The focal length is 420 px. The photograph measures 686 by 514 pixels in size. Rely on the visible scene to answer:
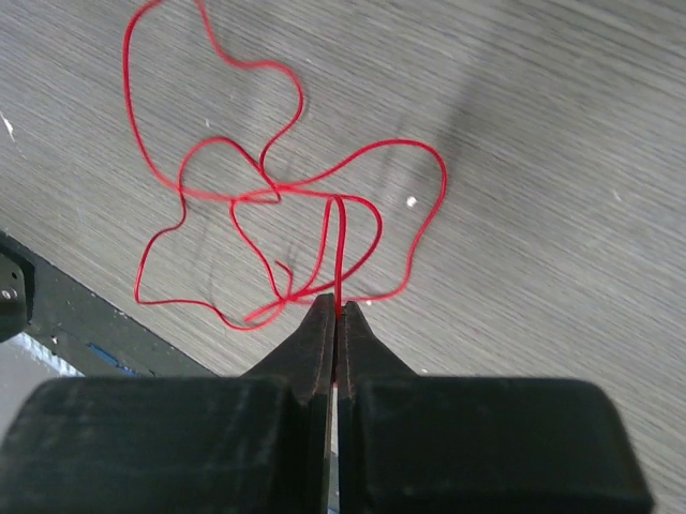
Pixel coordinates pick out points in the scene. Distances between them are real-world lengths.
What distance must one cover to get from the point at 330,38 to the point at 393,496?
184 mm

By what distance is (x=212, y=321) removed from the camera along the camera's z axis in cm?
28.2

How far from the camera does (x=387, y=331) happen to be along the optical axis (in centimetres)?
23.0

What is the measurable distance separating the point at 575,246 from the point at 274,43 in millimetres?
158

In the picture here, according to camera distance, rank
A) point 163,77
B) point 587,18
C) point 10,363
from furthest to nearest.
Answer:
point 10,363 → point 163,77 → point 587,18

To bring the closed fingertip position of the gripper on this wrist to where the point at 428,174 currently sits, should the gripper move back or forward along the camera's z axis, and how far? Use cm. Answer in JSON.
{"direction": "forward", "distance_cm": 3.6}

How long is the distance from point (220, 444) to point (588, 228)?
6.99 inches

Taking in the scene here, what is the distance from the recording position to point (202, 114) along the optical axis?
0.712 ft

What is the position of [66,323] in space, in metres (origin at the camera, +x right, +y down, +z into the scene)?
(-0.235, 0.057, 0.351)

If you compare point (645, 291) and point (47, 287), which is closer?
point (645, 291)

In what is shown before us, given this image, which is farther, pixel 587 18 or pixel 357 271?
pixel 357 271

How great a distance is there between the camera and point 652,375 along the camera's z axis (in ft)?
0.604

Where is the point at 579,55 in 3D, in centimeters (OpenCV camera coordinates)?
(8.3, -7.1, 14.7)

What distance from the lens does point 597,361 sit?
0.191 m

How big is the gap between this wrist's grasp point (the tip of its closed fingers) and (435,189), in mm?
75

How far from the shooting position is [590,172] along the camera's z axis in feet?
0.528

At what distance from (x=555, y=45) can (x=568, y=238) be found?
0.075m

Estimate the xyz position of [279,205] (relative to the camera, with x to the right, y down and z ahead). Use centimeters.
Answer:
(-3.5, -2.7, 22.2)

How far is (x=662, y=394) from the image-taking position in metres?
0.186

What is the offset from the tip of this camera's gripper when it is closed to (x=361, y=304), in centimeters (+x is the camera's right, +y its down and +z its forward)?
(1.2, 0.8, 7.9)

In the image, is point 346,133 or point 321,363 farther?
point 346,133

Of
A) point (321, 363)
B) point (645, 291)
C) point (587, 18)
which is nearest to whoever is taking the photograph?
point (321, 363)

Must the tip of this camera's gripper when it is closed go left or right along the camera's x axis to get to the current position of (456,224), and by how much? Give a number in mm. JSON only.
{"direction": "right", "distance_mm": 53}

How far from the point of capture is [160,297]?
0.961 feet

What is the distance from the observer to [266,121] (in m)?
0.205

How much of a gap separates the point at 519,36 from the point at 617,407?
0.562 feet

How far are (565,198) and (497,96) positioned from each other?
1.93 inches
